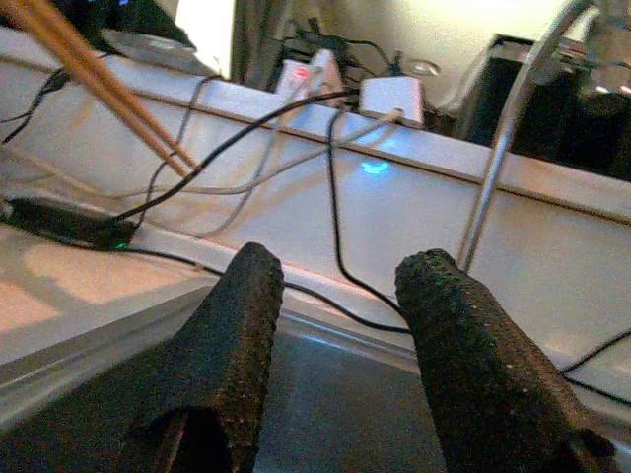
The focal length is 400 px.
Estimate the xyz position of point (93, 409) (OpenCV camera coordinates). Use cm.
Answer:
(-13.3, 10.7, 23.8)

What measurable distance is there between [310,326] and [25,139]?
0.48 meters

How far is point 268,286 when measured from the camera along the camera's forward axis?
0.09 meters

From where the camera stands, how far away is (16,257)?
0.38 meters

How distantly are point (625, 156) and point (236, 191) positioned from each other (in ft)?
1.48

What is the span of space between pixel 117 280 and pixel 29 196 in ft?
0.84

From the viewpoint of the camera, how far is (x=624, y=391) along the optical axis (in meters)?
0.44

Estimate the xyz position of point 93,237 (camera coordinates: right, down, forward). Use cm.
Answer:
(-26.6, 0.8, 47.7)

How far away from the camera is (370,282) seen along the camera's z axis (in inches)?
18.84

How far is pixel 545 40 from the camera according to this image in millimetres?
334

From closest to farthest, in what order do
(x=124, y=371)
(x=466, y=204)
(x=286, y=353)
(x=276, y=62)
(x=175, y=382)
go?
(x=175, y=382) < (x=124, y=371) < (x=286, y=353) < (x=466, y=204) < (x=276, y=62)

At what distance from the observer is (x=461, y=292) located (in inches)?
3.12

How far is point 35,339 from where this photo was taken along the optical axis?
25.0 cm

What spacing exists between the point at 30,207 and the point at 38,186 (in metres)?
0.08

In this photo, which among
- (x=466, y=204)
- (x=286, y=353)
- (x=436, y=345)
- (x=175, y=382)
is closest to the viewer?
(x=175, y=382)

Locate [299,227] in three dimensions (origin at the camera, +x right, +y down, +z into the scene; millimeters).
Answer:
(-19, -5, 490)

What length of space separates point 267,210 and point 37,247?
0.828ft

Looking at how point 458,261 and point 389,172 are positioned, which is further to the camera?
point 389,172

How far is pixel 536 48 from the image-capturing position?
34.8 centimetres

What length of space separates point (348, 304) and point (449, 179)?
0.19 meters

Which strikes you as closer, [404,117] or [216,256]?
[404,117]

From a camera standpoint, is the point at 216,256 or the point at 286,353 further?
the point at 216,256

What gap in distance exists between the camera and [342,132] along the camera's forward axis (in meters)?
0.44
